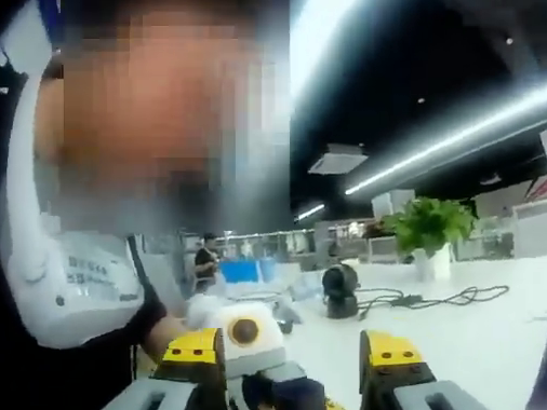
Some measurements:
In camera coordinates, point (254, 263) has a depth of 1.44 metres.
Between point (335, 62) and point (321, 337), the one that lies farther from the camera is point (335, 62).
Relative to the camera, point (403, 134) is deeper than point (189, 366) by 3.03 metres.
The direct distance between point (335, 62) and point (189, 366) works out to 2.48 metres.
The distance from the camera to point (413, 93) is 2.20 metres.
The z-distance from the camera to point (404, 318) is 0.40 metres.
